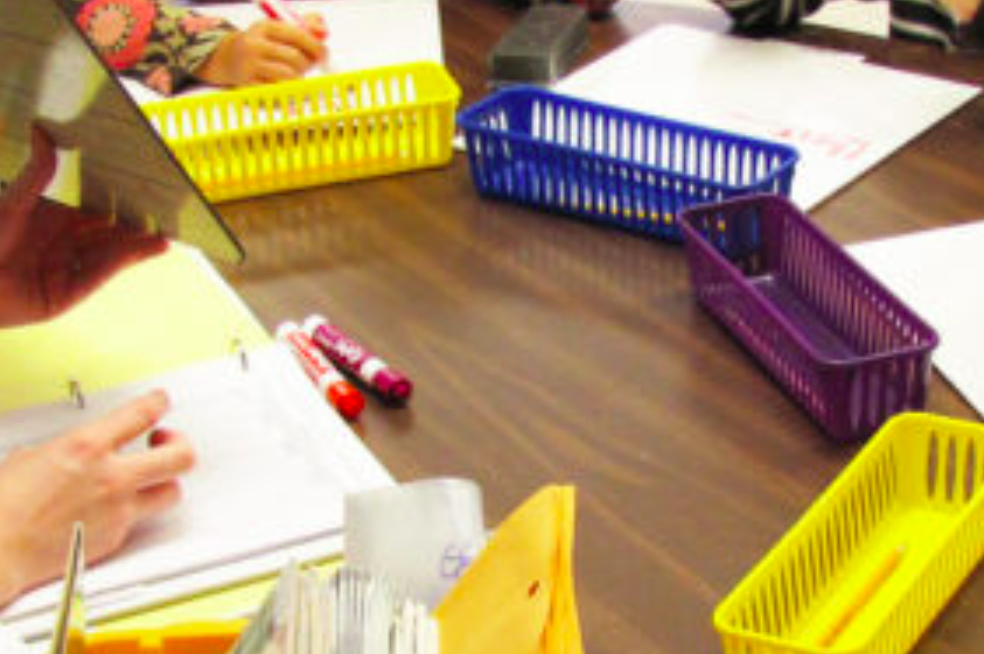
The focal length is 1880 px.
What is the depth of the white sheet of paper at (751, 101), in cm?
164.8
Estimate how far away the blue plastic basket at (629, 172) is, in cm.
144.3
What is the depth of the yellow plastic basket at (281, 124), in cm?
151.6
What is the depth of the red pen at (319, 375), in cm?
122.2
